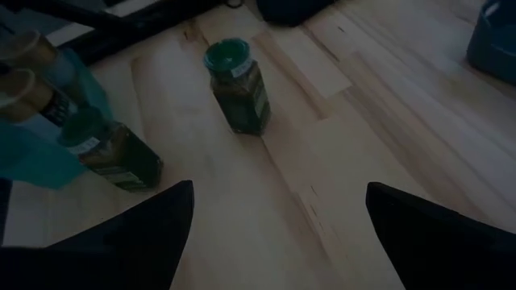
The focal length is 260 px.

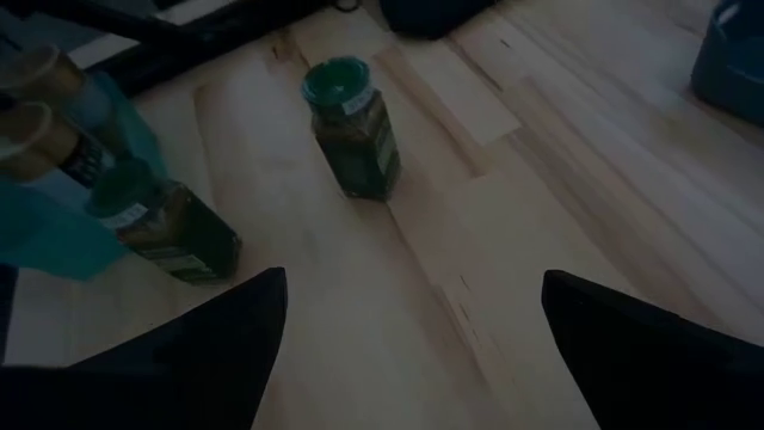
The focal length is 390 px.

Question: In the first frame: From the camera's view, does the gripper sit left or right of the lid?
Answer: Right

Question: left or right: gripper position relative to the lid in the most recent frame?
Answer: Right

